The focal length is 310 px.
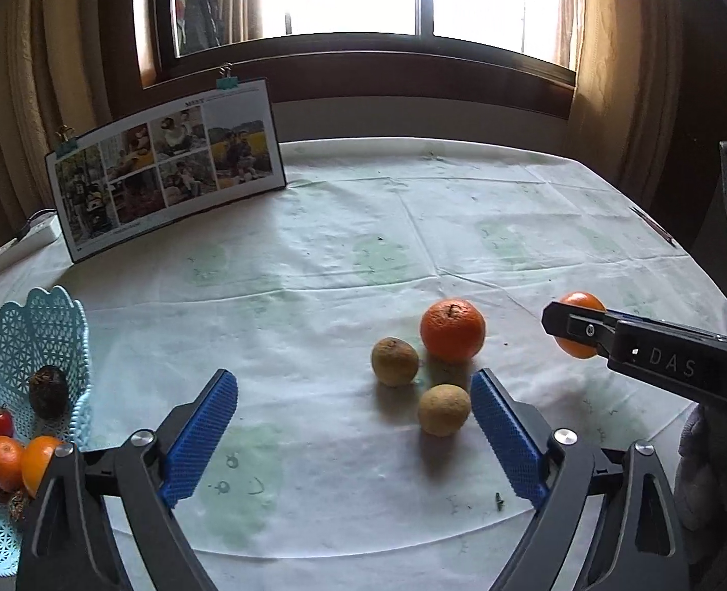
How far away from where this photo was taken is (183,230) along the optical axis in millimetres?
294

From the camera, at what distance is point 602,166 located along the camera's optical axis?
0.662 m

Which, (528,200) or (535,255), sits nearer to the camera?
(535,255)

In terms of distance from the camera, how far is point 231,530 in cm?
10.8

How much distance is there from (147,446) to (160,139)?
342 mm

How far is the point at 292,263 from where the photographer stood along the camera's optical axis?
0.250 meters

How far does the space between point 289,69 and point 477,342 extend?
70.1cm

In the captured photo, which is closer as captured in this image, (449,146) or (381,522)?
(381,522)

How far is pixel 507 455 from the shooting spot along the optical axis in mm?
78

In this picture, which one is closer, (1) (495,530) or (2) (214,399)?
(2) (214,399)

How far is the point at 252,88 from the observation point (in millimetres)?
292

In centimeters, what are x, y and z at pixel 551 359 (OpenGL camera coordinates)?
(12.6, -4.3, -18.1)

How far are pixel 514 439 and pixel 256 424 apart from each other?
12.8cm

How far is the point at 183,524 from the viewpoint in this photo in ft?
0.344

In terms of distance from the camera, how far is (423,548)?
107 mm

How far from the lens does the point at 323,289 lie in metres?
0.230

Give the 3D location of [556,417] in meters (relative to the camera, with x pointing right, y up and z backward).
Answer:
(0.115, -0.073, -0.151)

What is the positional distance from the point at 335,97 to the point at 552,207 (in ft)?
1.779

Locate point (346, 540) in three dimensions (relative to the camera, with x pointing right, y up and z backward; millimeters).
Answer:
(-6, -111, -110)

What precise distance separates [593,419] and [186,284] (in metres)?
0.316

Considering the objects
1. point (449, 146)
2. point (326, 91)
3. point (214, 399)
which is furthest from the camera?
point (326, 91)

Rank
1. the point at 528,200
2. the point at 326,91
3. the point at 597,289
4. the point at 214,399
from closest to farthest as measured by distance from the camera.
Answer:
the point at 214,399 < the point at 597,289 < the point at 528,200 < the point at 326,91

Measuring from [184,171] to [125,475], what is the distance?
0.340 m
